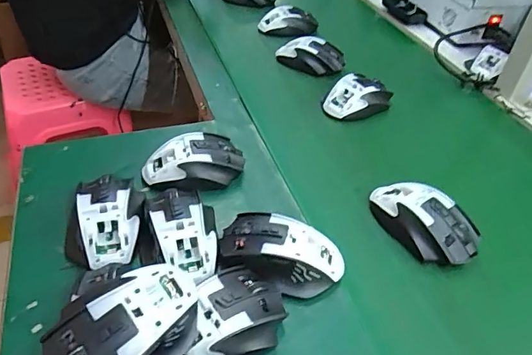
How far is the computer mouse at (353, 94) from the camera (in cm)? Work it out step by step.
Opposite edges: (324, 97), (392, 97)
True size ~ 10.0 cm
Size in pixels = 392 - 324 = 68 px
Focal length ~ 460 px
Distance from the camera = focal length * true size / size in pixels = 460 * 10.0 / 68 = 67.6 cm
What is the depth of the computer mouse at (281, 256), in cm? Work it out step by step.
Opposite edges: (224, 229), (339, 282)
True size ~ 12.1 cm
Size in pixels = sqrt((339 - 224)**2 + (282 - 229)**2) = 127 px
Distance from the camera = focal length * true size / size in pixels = 460 * 12.1 / 127 = 43.8 cm
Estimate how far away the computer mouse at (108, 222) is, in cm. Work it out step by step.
Opposite edges: (104, 175), (104, 267)
True size ~ 9.4 cm
Size in pixels = 267 - 175 = 92 px
Distance from the camera = focal length * true size / size in pixels = 460 * 9.4 / 92 = 47.0 cm
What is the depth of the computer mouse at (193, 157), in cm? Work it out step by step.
Opposite edges: (143, 166), (244, 170)
True size ~ 11.8 cm
Size in pixels = sqrt((244 - 143)**2 + (170 - 166)**2) = 101 px
Distance from the camera = focal length * true size / size in pixels = 460 * 11.8 / 101 = 53.7 cm
